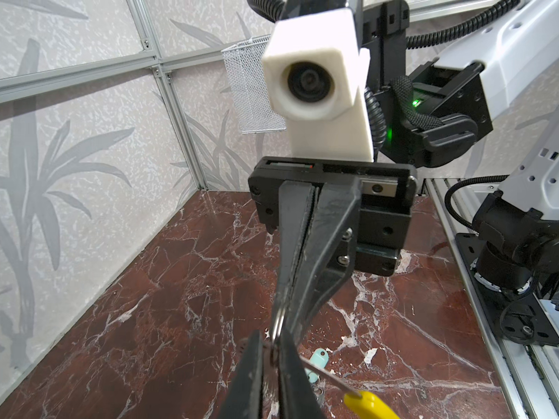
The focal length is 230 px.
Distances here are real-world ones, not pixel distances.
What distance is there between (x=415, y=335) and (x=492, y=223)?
18.6 centimetres

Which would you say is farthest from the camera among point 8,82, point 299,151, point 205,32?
point 205,32

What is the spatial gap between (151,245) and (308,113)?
2.090ft

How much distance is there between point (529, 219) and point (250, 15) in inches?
25.02

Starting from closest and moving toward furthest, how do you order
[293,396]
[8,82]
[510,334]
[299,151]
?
[293,396]
[299,151]
[510,334]
[8,82]

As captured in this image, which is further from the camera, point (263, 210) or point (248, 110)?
point (248, 110)

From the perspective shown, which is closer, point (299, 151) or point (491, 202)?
point (299, 151)

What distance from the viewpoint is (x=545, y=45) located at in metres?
0.199

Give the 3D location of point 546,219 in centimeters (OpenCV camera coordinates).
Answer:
(32.5, 1.1, 30.1)

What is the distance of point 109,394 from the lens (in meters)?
0.352

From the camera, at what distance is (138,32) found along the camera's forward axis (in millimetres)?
609

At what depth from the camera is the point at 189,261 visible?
21.74 inches

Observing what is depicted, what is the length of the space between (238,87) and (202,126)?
0.825ft

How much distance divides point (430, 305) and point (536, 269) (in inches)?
5.40

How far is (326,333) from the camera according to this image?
0.382 metres

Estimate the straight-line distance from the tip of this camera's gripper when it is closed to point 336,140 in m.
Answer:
0.105

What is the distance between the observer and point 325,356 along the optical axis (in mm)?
355

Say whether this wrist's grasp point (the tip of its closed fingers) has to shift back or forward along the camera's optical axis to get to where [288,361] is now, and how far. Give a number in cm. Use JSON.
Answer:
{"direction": "back", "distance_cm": 1.9}

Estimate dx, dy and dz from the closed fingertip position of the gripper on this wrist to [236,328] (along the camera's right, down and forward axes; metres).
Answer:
(-0.071, 0.143, 0.313)

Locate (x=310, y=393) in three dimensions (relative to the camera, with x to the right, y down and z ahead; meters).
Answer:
(0.008, 0.046, 0.064)

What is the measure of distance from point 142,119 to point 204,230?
1.113ft

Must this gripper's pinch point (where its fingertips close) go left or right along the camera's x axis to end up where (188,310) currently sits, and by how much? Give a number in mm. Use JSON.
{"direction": "left", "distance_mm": 172}

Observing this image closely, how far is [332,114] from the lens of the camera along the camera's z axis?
9.9 cm

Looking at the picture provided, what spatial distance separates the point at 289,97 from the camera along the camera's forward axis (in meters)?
0.100

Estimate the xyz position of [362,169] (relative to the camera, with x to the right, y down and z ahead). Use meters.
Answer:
(0.050, -0.023, 0.145)

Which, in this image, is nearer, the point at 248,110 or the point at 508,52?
the point at 508,52

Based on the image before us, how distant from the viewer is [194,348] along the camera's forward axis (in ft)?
1.280
